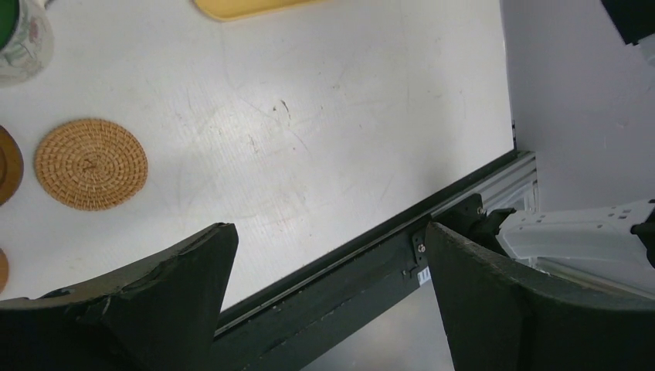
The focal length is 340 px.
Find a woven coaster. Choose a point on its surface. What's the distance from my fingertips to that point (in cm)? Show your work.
Where the fingertips would meet: at (328, 230), depth ~ 14.9 cm
Woven coaster: at (89, 161), depth ~ 35.2 cm
Ahead = object depth - fingertip depth = 35.2 - 14.9 = 20.3 cm
Right of the fingertips ~ -25.6 cm
Down from the fingertips ~ -4.7 cm
Straight-line distance = sqrt(ahead**2 + right**2 + down**2) = sqrt(20.3**2 + (-25.6)**2 + (-4.7)**2) = 33.0 cm
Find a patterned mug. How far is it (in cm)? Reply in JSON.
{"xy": [28, 48], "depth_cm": 26.4}
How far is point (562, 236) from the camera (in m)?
0.425
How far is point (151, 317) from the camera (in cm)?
8.3
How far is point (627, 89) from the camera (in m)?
0.586
